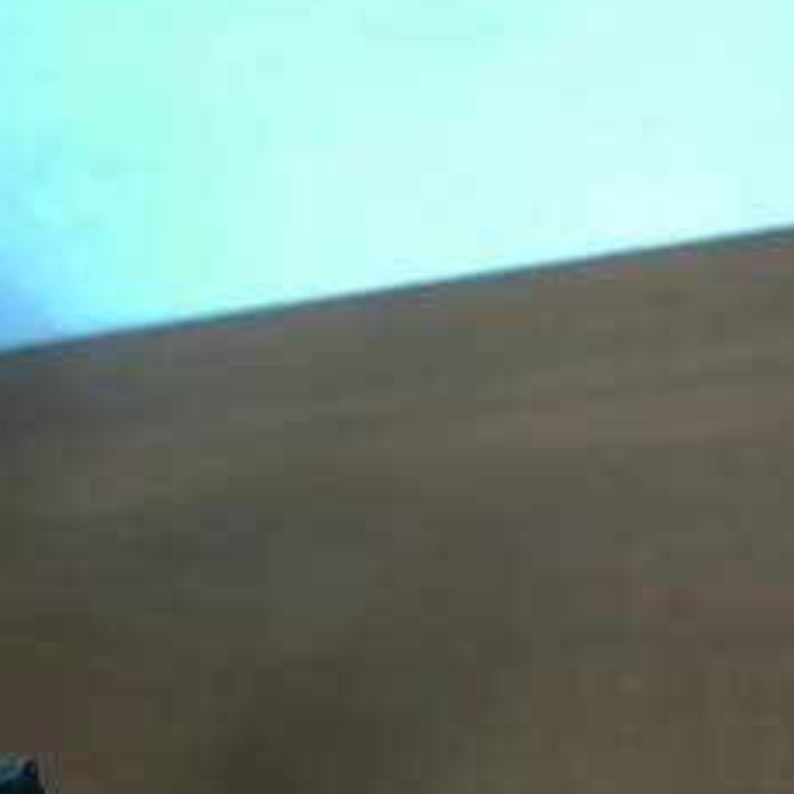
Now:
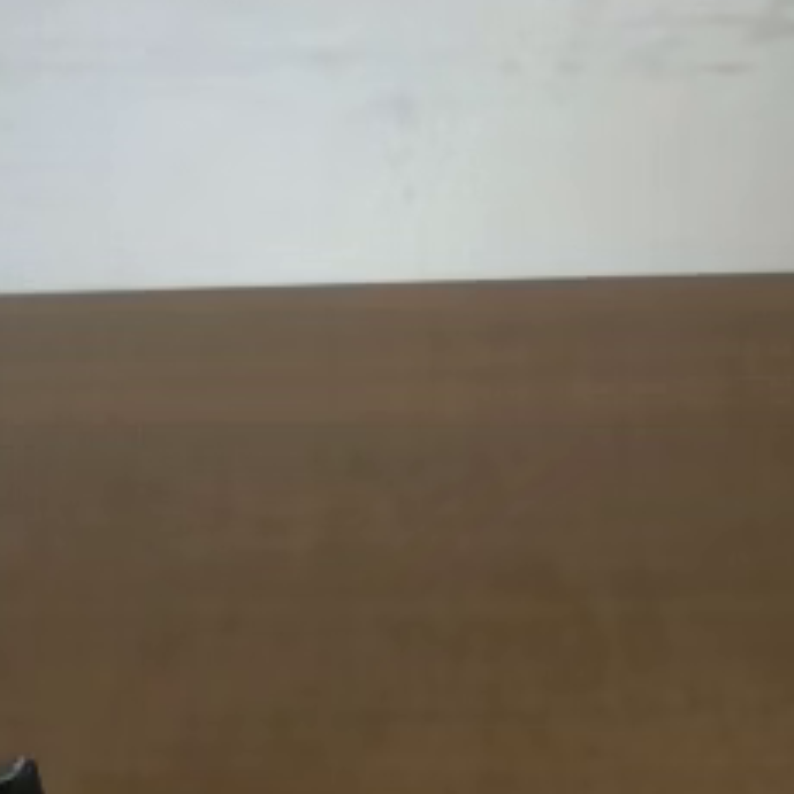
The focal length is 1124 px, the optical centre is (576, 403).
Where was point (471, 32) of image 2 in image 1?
[709, 24]
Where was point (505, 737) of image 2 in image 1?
out of view
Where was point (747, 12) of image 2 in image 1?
out of view
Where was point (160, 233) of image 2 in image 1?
[436, 233]
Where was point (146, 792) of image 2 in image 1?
out of view
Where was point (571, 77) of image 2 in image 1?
out of view
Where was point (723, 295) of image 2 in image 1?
out of view
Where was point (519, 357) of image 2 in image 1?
out of view
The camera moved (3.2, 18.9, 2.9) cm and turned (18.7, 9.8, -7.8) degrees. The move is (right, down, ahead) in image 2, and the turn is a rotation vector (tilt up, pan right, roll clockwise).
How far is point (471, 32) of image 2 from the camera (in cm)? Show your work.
Same point in image 1: (709, 24)
Lens distortion: small
With the camera's turn undone = (709, 24) rotated by (-18.7, -9.8, 7.8) degrees = (536, 413)
Shift in y = 413 − 32 = 381 px
Pixels from centre = 413 − 403 = 10 px
Depth = (focal length × move down − pixels from centre × move ahead) / shift = (1124 × 18.9 − 10 × 2.9) / 381 = (21243.6 − 29) / 381 = 21214.6 / 381 = 55.7 cm
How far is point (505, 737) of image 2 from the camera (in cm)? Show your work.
Same point in image 1: out of view, so can't triangulate
Depth by eye ≈ 33.1 cm
